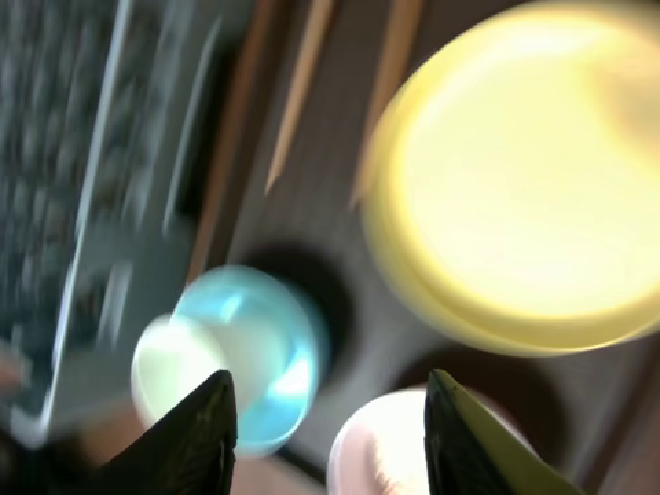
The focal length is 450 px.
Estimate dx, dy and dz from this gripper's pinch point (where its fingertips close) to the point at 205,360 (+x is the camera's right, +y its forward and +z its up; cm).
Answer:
(-7.1, 16.3, -3.1)

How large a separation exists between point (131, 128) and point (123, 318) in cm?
14.0

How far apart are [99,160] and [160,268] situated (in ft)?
0.334

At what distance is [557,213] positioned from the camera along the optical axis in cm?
25.1

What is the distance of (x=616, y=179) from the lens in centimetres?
23.7

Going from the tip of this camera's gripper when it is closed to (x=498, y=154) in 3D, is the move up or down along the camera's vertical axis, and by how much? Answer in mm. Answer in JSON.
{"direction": "up", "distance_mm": 89}

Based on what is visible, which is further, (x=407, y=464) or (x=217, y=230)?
(x=217, y=230)

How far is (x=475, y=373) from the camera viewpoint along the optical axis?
0.276m

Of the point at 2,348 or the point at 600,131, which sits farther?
the point at 2,348

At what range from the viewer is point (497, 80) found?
25.8 centimetres

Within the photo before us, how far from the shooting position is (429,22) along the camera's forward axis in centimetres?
27.5

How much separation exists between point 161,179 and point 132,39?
93mm

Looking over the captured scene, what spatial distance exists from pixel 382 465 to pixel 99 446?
0.304 metres

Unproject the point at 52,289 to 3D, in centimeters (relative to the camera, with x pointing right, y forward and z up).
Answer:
(-26.4, 41.9, -4.0)

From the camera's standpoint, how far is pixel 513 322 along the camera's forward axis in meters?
0.260

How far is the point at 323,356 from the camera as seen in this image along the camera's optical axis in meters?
0.298

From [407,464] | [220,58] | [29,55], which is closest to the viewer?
[407,464]

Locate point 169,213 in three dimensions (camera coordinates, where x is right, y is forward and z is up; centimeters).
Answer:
(-12.1, 33.5, 2.5)

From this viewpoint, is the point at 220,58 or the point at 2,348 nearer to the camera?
the point at 220,58

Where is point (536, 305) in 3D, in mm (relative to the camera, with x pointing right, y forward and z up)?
(119, 258, -34)

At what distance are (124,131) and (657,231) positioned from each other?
0.313m

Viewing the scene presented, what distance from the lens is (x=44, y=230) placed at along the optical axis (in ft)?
1.378

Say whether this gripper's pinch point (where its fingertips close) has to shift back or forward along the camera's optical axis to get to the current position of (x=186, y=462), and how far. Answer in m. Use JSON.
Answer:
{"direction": "back", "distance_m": 0.029}

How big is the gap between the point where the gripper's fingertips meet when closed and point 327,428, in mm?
246

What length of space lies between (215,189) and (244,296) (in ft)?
0.324

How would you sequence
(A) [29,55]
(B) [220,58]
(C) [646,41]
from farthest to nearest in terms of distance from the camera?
(A) [29,55] → (B) [220,58] → (C) [646,41]

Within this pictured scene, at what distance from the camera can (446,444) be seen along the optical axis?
0.240 ft
